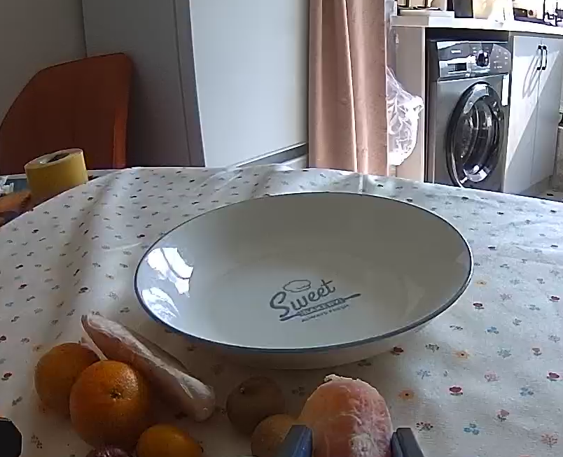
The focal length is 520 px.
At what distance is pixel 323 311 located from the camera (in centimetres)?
31.7

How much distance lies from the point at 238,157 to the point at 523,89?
1534 mm

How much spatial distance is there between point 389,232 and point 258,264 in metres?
0.097

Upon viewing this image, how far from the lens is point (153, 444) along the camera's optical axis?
0.209 meters

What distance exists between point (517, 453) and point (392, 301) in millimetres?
132

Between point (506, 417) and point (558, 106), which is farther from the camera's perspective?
point (558, 106)

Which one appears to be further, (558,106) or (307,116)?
(558,106)

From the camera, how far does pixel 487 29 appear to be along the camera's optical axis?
1791 mm

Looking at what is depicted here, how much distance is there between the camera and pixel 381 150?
56.20 inches

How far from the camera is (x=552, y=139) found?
8.146ft

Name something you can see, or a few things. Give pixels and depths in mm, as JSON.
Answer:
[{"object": "plate", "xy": [171, 263], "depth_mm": 349}]

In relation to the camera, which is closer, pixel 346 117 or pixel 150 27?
pixel 150 27

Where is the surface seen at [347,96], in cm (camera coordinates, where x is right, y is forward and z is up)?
(16.1, 130.5, 34.2)

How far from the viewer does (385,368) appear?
27.0 centimetres

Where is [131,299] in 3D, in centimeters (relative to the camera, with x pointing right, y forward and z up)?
(-11.0, 36.8, -4.8)

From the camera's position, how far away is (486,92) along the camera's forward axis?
1854mm

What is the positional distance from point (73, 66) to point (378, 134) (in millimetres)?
851

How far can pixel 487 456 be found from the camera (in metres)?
0.203
